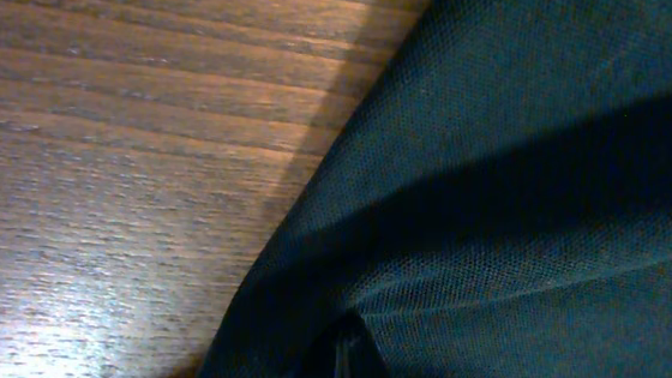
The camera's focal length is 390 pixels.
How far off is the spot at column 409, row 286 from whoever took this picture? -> 9.1 cm
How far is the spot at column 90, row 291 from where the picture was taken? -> 9.1 cm
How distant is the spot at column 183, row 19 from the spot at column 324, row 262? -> 5.9 cm
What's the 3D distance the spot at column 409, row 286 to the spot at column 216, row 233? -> 4.7 cm
